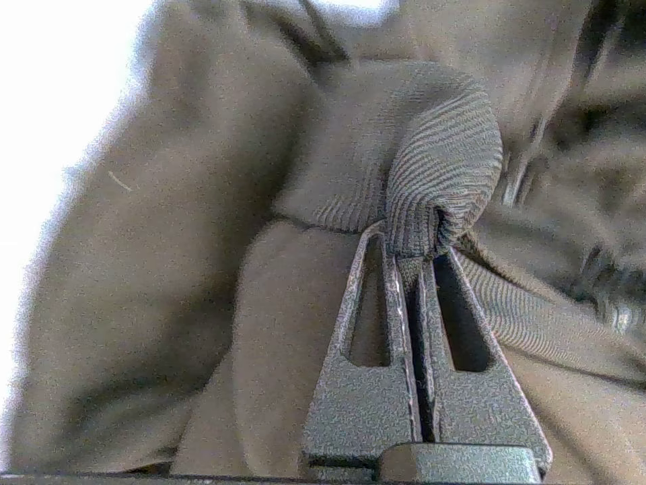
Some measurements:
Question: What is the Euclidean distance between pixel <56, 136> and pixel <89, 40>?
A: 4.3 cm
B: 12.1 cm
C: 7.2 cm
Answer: A: 4.3 cm

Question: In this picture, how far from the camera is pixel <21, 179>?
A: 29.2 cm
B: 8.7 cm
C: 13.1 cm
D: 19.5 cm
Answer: D: 19.5 cm

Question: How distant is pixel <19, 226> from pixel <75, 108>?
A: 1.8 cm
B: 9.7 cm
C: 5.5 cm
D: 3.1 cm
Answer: C: 5.5 cm

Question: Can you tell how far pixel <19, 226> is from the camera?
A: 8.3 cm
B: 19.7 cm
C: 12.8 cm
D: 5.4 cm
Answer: B: 19.7 cm

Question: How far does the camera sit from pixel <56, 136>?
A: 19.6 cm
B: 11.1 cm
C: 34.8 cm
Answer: A: 19.6 cm

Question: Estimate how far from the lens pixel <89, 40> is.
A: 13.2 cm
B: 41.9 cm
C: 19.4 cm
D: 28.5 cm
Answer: C: 19.4 cm

